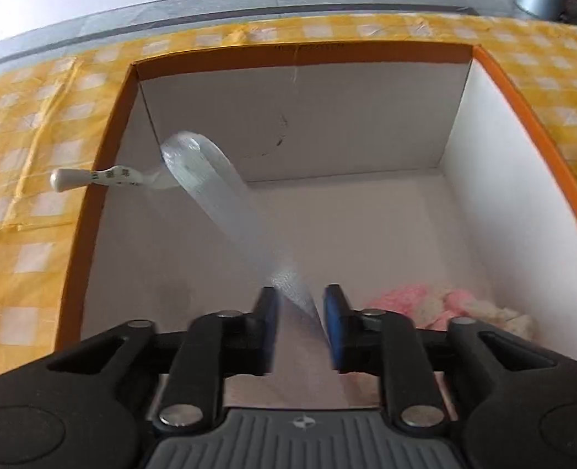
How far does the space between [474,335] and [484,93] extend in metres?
0.177

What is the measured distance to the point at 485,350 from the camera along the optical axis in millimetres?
81

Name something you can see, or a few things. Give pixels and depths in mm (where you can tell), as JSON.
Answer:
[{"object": "white mesh strip", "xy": [225, 210]}, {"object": "box", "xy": [550, 166], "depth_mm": 160}]

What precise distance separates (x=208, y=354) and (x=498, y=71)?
0.695ft

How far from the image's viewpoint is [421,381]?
71 millimetres

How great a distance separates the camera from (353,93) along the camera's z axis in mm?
243

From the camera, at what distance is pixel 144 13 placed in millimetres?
1335

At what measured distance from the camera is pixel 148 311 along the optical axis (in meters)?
0.206

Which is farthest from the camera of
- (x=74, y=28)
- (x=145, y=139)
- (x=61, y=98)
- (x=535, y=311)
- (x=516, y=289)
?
(x=74, y=28)

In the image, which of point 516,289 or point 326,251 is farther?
point 326,251

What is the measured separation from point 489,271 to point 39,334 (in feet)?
0.974

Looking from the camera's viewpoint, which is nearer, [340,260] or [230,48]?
[230,48]

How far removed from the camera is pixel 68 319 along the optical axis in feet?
0.415

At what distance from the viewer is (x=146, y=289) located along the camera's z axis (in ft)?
0.678

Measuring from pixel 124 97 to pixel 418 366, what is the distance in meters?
0.192

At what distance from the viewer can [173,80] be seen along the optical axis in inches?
8.77

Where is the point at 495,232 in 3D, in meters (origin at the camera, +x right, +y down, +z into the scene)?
(0.122, 0.001, 0.221)

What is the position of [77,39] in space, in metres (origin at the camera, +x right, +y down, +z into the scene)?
(-0.803, -0.709, 1.271)
